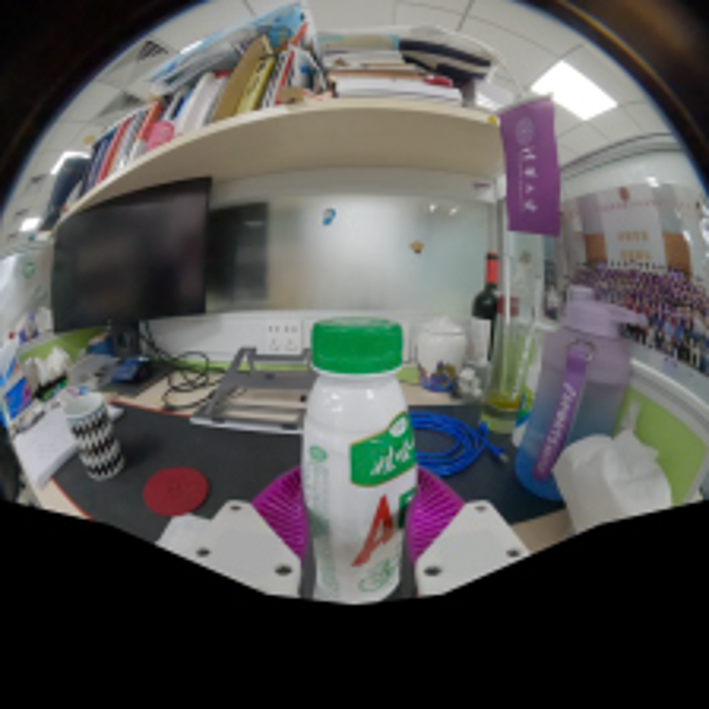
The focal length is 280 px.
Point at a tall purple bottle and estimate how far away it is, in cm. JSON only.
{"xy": [583, 378], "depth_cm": 17.7}
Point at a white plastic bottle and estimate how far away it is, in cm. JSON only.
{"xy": [359, 473], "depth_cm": 9.4}
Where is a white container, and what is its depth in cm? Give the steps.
Position in the image: (441, 346)
Opposite edges: (427, 388), (449, 322)
Apparent size = √((449 − 427)² + (388 − 322)²) = 70 px
True size ≈ 13.2 cm
Depth = focal length × true size ÷ apparent size = 280 × 13.2 ÷ 70 = 52.8 cm
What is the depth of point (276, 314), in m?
0.591
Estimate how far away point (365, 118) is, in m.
0.301
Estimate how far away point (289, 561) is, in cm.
6.2
